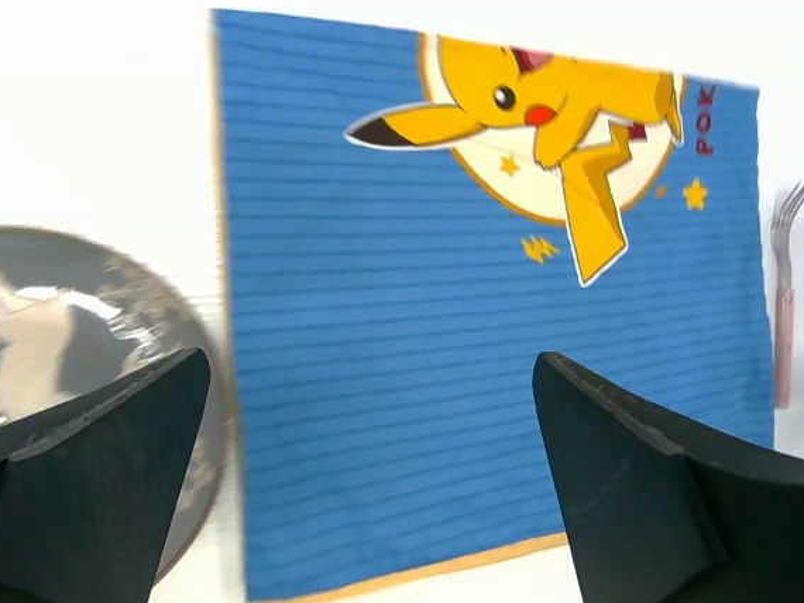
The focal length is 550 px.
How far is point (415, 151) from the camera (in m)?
0.379
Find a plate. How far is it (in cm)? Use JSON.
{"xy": [44, 318], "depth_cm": 29.1}
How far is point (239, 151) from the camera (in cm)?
33.0
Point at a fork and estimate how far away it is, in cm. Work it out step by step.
Position in the image: (786, 311)
Edge pixels: (774, 370), (793, 187)
Size in pixels = √((793 - 774)² + (370 - 187)²) = 184 px
Real size ≈ 17.9 cm
Distance = focal length · real size / size in pixels = 550 · 17.9 / 184 = 53.5 cm
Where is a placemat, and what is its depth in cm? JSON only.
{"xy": [411, 318], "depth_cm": 37.4}
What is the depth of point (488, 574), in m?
0.395
